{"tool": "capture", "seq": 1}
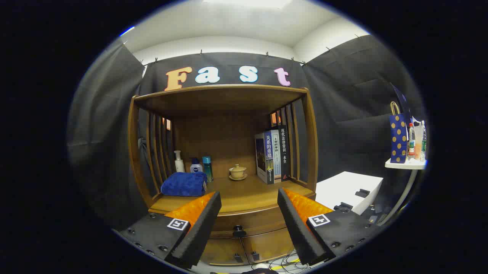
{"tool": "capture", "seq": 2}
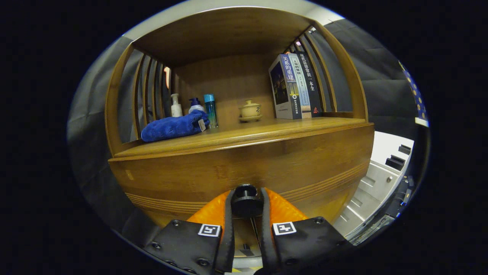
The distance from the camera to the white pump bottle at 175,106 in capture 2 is four hundred fifty-seven millimetres.
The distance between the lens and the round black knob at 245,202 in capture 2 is one hundred eighteen millimetres.
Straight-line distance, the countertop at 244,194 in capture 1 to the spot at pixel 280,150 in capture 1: two hundred sixty-seven millimetres.
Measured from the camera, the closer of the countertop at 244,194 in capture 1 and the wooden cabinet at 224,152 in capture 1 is the countertop.
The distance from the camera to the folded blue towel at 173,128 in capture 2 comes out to two hundred seventy-two millimetres.
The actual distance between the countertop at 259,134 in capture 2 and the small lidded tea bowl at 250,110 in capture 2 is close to two hundred ninety-eight millimetres.
